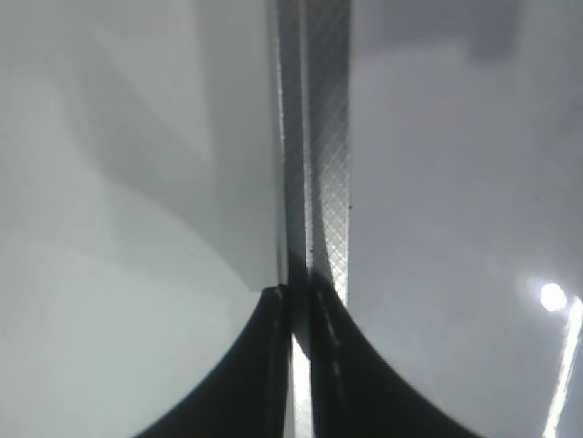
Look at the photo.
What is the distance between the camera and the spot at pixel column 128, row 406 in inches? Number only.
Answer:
5.4
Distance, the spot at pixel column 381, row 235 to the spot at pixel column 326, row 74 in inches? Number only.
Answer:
2.0
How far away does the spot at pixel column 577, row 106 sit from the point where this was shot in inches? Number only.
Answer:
4.8
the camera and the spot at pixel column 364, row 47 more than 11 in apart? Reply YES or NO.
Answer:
NO
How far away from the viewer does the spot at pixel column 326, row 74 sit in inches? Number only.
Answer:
4.3
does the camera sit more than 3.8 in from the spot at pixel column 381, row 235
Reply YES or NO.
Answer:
YES
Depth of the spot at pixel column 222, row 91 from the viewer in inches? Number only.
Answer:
4.2
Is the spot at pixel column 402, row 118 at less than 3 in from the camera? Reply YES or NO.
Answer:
NO
